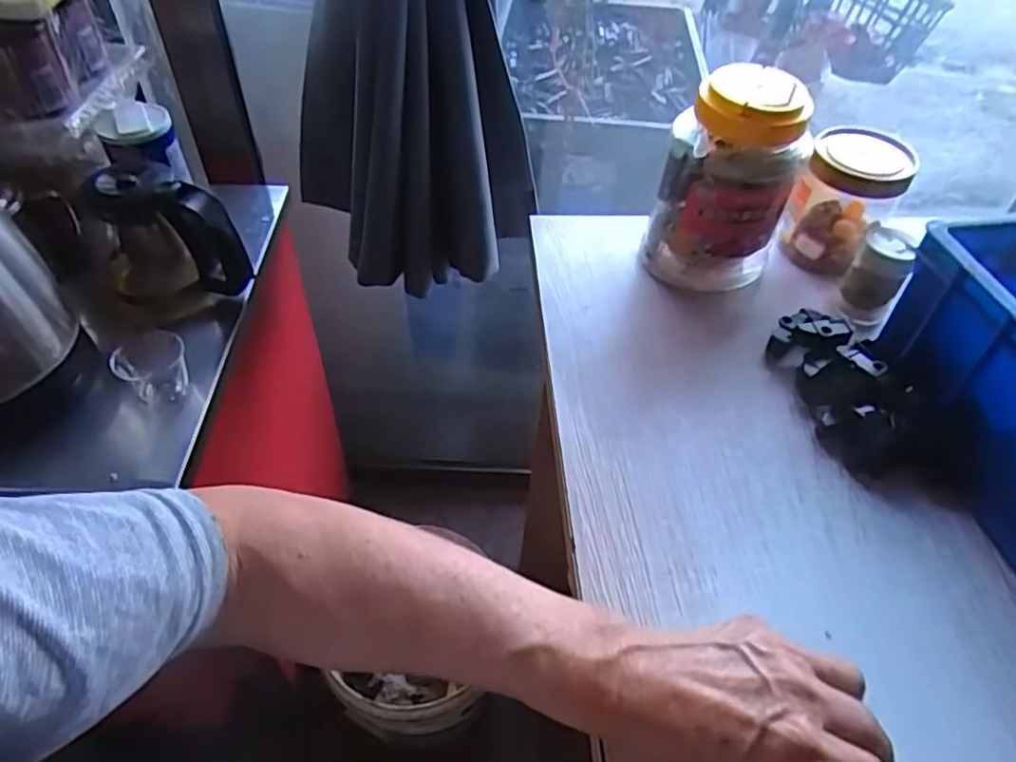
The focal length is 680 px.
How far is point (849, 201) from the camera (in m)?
0.57
